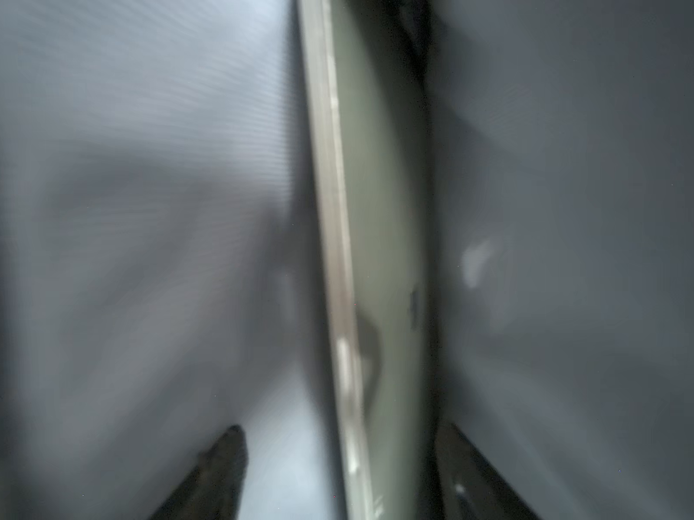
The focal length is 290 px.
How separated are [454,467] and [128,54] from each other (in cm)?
12.7

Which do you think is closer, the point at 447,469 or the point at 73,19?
the point at 73,19

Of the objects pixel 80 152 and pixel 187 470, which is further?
pixel 187 470

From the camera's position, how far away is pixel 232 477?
79mm

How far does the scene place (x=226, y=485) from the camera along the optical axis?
7.6 cm

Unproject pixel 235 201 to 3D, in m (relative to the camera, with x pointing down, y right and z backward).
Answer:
(-0.017, -0.035, -0.092)

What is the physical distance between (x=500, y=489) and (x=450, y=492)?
0.024 meters

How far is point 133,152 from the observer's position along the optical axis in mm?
70

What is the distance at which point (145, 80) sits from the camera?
2.79 inches

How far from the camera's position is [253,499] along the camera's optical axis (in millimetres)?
105

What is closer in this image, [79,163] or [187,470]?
[79,163]

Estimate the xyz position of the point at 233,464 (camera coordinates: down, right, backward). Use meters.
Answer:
(0.053, -0.031, -0.079)

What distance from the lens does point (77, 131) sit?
0.063 metres

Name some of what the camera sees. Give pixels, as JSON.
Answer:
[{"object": "laptop", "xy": [380, 203]}]

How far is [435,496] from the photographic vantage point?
0.213m

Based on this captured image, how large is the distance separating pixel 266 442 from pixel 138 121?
0.106m

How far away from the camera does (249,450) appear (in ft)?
0.333
